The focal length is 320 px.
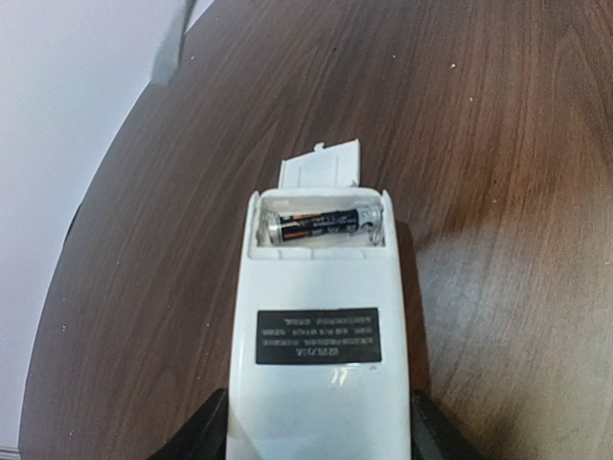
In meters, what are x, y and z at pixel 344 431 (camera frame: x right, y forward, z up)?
(0.008, 0.077, -0.052)

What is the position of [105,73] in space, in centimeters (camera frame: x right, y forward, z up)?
(-38.0, 44.9, 30.3)

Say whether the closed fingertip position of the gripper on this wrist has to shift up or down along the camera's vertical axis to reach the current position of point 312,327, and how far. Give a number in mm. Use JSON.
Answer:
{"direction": "up", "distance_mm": 27}

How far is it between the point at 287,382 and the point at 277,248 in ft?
0.14

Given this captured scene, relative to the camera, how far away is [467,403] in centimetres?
9.5

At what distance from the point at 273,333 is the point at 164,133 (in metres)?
0.32

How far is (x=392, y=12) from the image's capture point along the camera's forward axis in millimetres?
200

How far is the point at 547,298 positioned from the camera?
0.09m

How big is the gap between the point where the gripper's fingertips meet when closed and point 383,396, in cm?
2.4

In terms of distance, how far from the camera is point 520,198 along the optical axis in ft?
0.36

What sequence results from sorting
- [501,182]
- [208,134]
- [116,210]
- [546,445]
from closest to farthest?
[546,445], [501,182], [208,134], [116,210]

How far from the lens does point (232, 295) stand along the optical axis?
173 millimetres

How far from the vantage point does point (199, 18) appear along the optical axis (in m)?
0.53

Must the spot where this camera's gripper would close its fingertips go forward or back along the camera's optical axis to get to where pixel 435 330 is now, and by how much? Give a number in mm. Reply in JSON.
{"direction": "forward", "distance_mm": 19}

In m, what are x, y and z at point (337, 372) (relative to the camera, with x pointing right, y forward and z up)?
(0.006, 0.085, -0.037)

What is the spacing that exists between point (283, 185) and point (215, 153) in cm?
9.3

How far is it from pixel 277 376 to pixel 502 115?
145mm

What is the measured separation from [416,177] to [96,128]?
568 millimetres

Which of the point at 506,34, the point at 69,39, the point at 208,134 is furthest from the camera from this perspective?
the point at 69,39

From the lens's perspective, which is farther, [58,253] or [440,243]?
[58,253]

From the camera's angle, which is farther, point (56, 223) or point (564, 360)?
point (56, 223)

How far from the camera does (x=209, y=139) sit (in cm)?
25.7

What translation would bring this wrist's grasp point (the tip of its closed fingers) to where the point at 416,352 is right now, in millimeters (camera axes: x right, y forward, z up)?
(37, 19, 11)

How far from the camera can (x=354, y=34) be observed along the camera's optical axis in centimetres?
21.0

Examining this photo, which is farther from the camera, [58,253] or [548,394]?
[58,253]

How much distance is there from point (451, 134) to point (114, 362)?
0.29 meters

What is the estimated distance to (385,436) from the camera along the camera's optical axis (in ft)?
0.25
